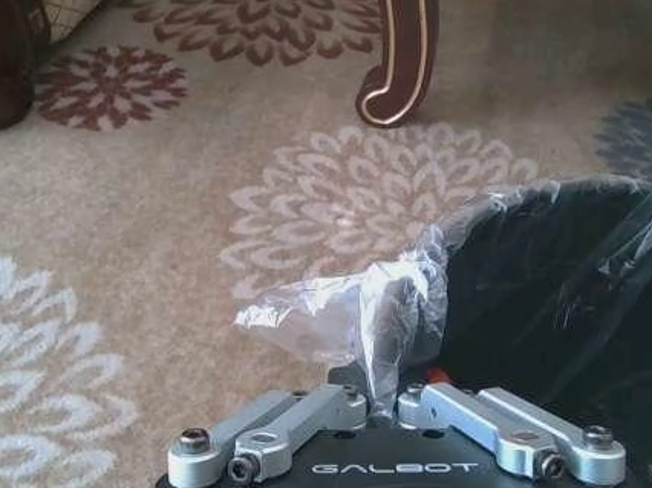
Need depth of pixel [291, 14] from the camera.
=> 1064 mm
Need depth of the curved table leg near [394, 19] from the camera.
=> 741 mm
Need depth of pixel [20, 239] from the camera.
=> 682 mm
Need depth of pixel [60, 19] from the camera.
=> 867 mm
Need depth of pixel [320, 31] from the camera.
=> 1028 mm
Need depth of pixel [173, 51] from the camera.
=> 962 mm
